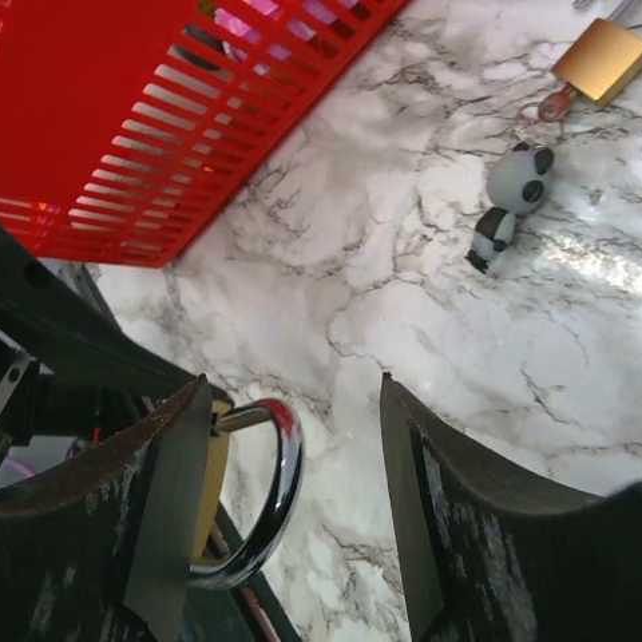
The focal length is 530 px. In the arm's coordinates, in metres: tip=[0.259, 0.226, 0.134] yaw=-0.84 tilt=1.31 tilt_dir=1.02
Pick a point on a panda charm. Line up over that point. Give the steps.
Panda charm: at (519, 177)
Where the gripper would land: (505, 425)
Offset right in the image: about 0.033 m
Offset up in the image: about 0.098 m
Image right, in the arm's axes = (cos(yaw), sin(yaw)) = (cos(-0.84), sin(-0.84)) = (0.667, -0.745)
Image up, in the arm's axes = (-sin(yaw), cos(yaw)) = (0.745, 0.667)
Move = offset right * image right + offset up * image up = 0.033 * (0.667, -0.745) + 0.098 * (0.745, 0.667) = (0.095, 0.041) m
New position = tip + move = (0.259, 0.226) + (0.095, 0.041) = (0.354, 0.267) m
Distance to move = sqrt(0.095^2 + 0.041^2) = 0.103 m
Already lined up (within 0.02 m)? 0.103 >= 0.02, so no
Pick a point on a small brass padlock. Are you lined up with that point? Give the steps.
Small brass padlock: at (605, 59)
Where the gripper would land: (505, 425)
Offset right in the image: about 0.070 m
Offset up in the image: about 0.138 m
Image right, in the arm's axes = (cos(yaw), sin(yaw)) = (cos(-0.84), sin(-0.84)) = (0.667, -0.745)
Image up, in the arm's axes = (-sin(yaw), cos(yaw)) = (0.745, 0.667)
Move = offset right * image right + offset up * image up = 0.070 * (0.667, -0.745) + 0.138 * (0.745, 0.667) = (0.150, 0.040) m
New position = tip + move = (0.259, 0.226) + (0.150, 0.040) = (0.409, 0.266) m
Distance to move = sqrt(0.150^2 + 0.040^2) = 0.155 m
Lined up (within 0.02 m)? 0.155 >= 0.02, so no
